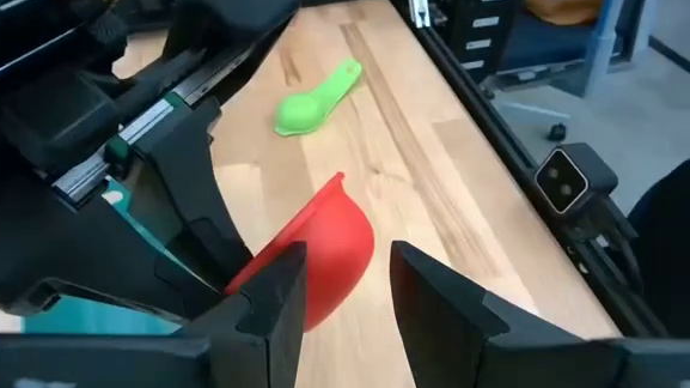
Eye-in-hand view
Does the end effector have to travel left to line up with the light blue cup at pixel (77, 316)?
A) Yes B) No
-> A)
Looking through the wrist camera, do I go up or down to face the light blue cup at pixel (77, 316) head-on?
A) up B) down
-> B)
Quick check: fingertips to the light blue cup at pixel (77, 316), along the approach axis, how far?
A) 0.07 m B) 0.02 m C) 0.04 m D) 0.14 m
-> D)
